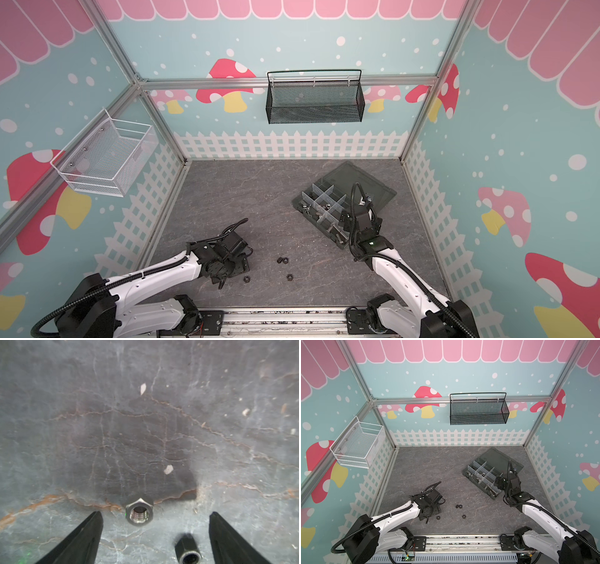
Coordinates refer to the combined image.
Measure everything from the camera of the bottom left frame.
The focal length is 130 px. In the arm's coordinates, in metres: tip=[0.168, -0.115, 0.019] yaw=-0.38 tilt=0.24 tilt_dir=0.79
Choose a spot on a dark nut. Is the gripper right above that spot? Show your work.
Dark nut: at (187, 551)
Going straight down, the gripper lands at: (152, 515)
Offset right in the image ≈ 0.030 m
Offset up in the image ≈ -0.035 m
Image right, in the arm's axes = (cos(yaw), sin(yaw)) = (cos(-0.38), sin(-0.38)) = (0.929, -0.371)
Image up, in the arm's axes = (-sin(yaw), cos(yaw)) = (0.371, 0.929)
Move = offset right × image right + offset up × image up = 0.030 × (0.929, -0.371) + (-0.035) × (0.371, 0.929) = (0.015, -0.044) m
Goal = tip + move = (0.168, -0.115) + (0.015, -0.044) = (0.183, -0.159) m
Length of the move = √(0.015² + (-0.044)²) = 0.046 m
Lined up (within 0.02 m)? 0.046 ≥ 0.02, so no
